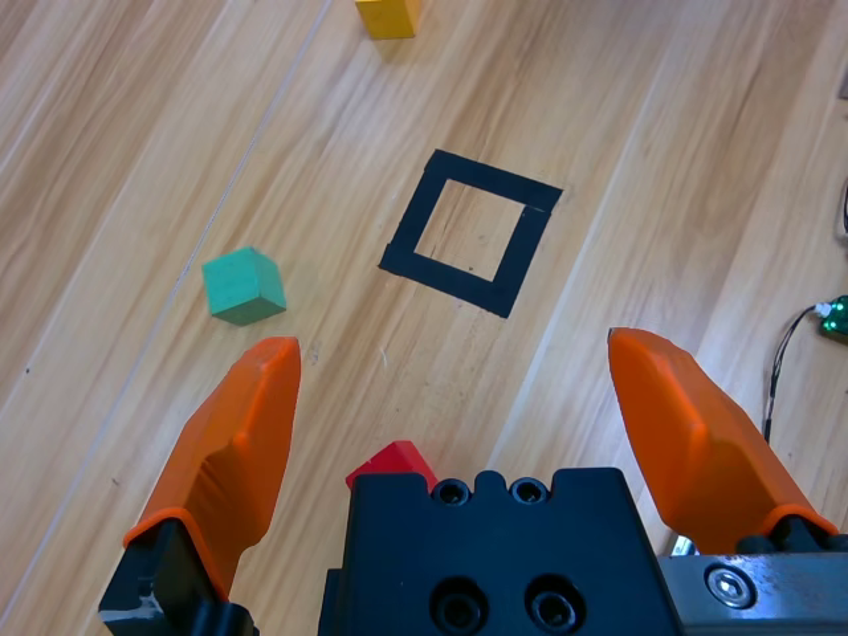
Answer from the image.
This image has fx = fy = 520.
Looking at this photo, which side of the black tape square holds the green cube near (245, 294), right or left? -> Left.
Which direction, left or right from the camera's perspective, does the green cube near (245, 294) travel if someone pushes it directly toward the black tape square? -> Right.
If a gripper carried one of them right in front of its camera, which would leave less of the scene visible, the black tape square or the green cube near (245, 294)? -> The black tape square.
